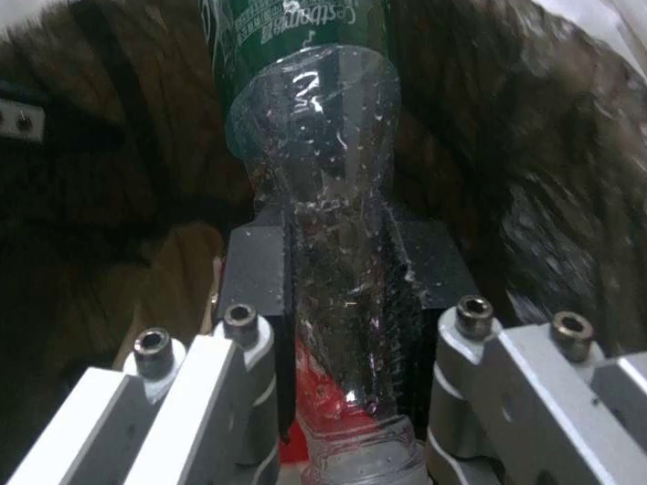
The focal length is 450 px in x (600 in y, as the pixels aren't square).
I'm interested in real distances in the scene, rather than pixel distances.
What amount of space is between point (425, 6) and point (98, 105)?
6.43 inches

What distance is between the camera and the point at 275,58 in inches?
4.40

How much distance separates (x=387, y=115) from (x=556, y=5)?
298 mm

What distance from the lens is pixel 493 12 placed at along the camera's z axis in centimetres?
19.9

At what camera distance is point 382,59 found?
0.12 meters

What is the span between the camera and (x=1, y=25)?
0.29 m

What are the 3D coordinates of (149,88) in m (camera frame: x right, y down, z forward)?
(-0.087, -0.058, 0.212)

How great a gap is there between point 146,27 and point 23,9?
0.18 m

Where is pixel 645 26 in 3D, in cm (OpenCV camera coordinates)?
(23.3, -11.8, 33.0)

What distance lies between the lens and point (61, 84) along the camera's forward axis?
0.640 ft

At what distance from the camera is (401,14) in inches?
8.40

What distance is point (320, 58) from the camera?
110 millimetres

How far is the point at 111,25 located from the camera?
19.4 cm

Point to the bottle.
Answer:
[338,252]

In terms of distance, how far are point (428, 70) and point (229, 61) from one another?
13.4 cm
